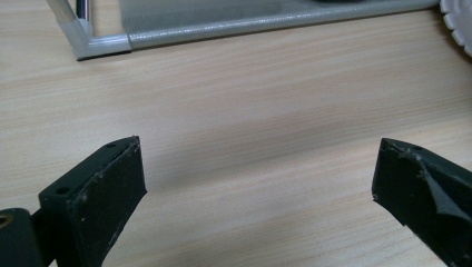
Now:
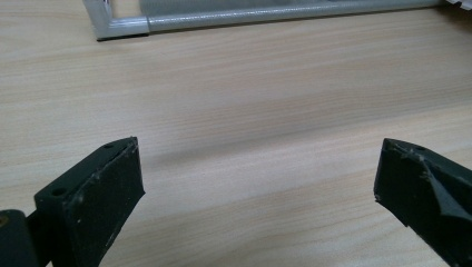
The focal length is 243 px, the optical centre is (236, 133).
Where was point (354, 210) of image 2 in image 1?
[343, 239]
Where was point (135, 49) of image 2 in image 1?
[116, 68]
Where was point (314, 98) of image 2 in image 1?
[303, 115]
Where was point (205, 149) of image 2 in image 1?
[188, 176]
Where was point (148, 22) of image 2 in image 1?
[129, 39]
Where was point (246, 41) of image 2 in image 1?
[233, 55]
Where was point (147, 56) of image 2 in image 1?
[129, 75]
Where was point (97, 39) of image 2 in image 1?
[77, 59]
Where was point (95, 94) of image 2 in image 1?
[74, 119]
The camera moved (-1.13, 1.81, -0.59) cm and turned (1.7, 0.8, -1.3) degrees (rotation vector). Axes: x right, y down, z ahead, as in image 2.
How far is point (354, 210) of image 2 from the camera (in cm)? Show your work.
Match in image 1: (343, 239)
Lens distortion: small
Without the rotation = (343, 239) rotated by (-1.7, -0.8, 1.3) degrees = (338, 249)
Shift in y = 249 - 210 = 39 px
Pixels from centre = 249 - 133 = 116 px
Depth = (focal length * move down - pixels from centre * move ahead) / shift = (243 * 1.81 - 116 * (-0.59)) / 39 = (439.83 - (-68.44)) / 39 = 508.27 / 39 = 13.0 cm
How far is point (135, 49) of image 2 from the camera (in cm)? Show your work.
Match in image 1: (116, 68)
Lens distortion: small
Without the rotation = (116, 68) rotated by (-1.7, -0.8, 1.3) degrees = (114, 73)
Shift in y = 73 - 49 = 24 px
Pixels from centre = 73 - 133 = -60 px
Depth = (focal length * move down - pixels from centre * move ahead) / shift = (243 * 1.81 - (-60) * (-0.59)) / 24 = (439.83 - 35.4) / 24 = 404.43 / 24 = 16.9 cm
